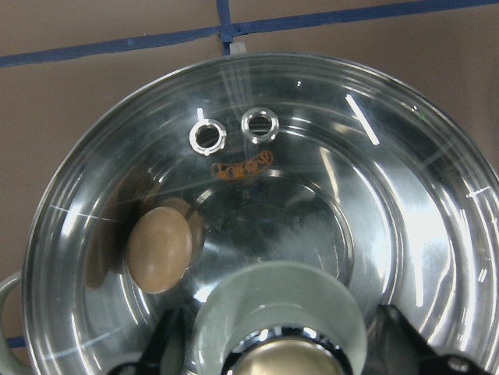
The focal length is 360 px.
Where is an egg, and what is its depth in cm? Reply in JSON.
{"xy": [160, 240], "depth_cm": 23.0}
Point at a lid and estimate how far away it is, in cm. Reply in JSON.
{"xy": [347, 166], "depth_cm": 23.9}
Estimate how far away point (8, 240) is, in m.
0.304
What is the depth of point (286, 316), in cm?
12.5
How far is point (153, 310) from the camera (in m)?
0.241
